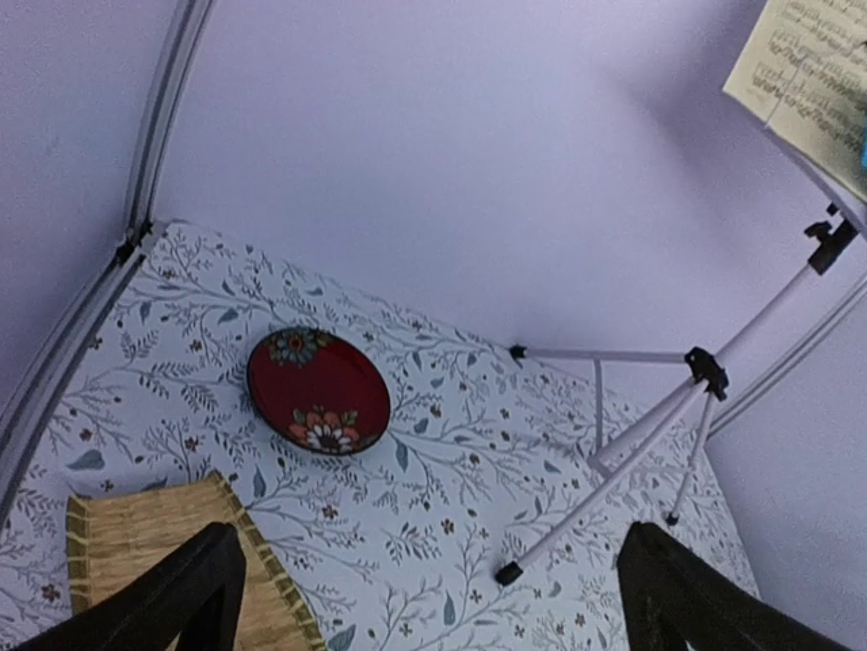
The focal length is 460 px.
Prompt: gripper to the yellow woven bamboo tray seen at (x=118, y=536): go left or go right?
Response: Hmm, left.

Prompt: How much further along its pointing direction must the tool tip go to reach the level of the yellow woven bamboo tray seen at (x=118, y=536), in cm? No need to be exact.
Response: Estimated 10 cm.

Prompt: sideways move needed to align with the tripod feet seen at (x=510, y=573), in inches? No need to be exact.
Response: Best guess: 3 in to the right.

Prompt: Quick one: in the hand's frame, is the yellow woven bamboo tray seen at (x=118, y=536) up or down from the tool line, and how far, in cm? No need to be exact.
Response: You'd move 16 cm down.

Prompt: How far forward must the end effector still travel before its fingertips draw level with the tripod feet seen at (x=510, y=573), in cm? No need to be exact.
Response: Close to 20 cm.

